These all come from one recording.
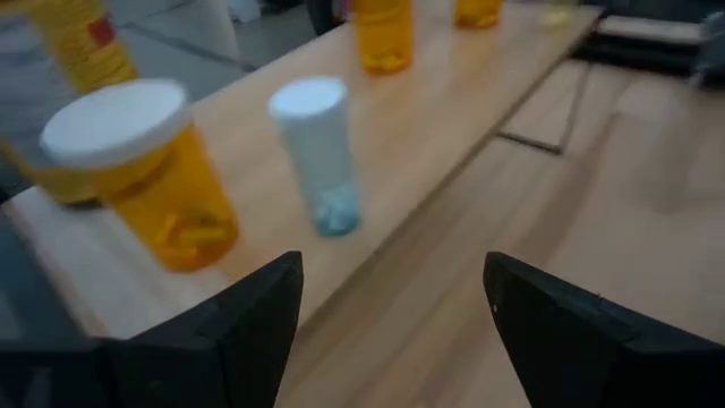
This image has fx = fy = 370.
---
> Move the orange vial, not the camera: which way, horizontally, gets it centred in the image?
right
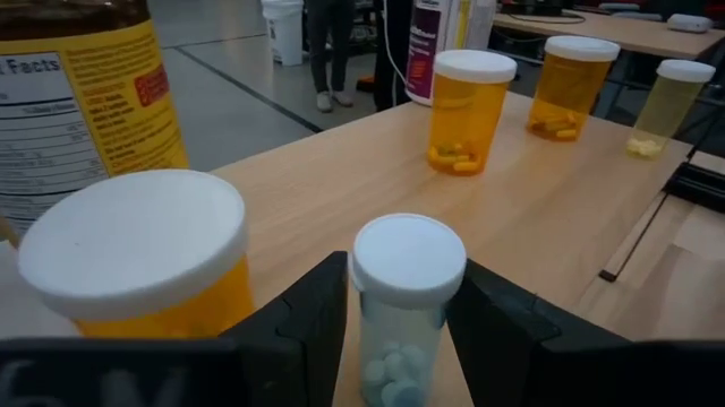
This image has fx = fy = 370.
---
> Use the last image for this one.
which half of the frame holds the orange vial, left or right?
right
